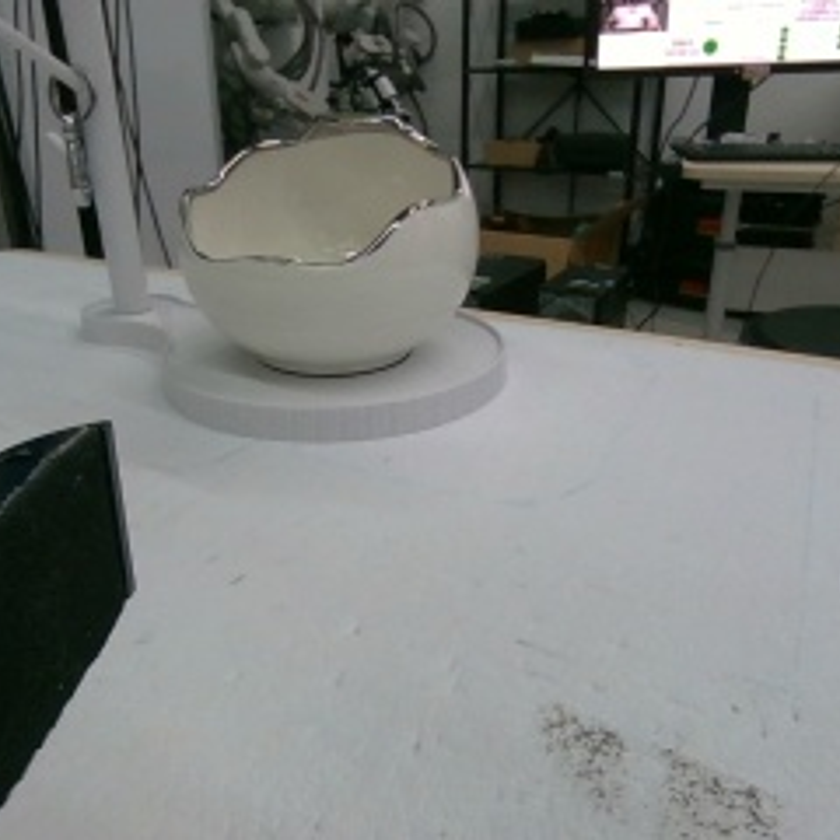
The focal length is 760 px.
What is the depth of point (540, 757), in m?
0.164
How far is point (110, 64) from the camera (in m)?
0.393
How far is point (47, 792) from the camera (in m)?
0.157
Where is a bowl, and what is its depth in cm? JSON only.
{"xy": [330, 222], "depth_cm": 38.8}
